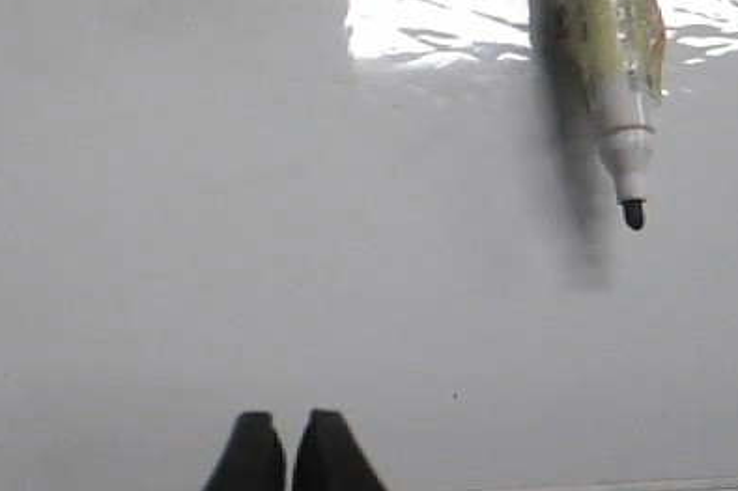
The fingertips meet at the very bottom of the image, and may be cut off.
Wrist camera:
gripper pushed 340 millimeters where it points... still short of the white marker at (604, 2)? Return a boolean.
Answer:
false
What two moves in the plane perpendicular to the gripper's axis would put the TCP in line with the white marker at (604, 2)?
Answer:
right 3.4 inches, up 1.5 inches
